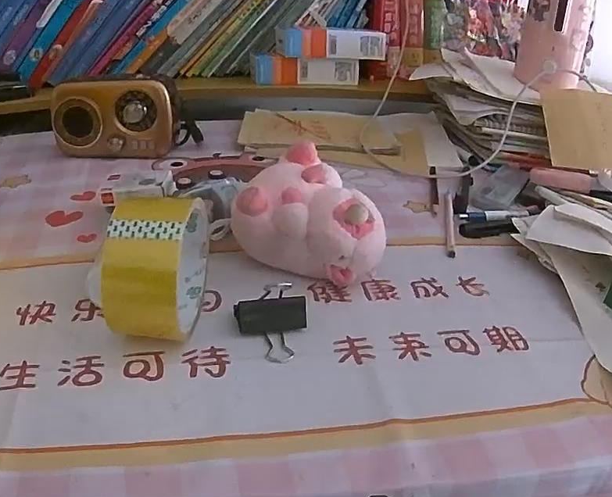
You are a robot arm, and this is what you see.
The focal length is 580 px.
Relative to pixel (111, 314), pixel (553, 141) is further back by 305 mm.
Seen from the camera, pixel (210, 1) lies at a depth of 770 mm.
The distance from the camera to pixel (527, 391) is 329 mm.
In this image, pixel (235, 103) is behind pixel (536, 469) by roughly 528 mm.
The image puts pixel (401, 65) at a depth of 843 mm.
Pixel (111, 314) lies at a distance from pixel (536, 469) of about 246 mm.
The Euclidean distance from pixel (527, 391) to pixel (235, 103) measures 600 mm.
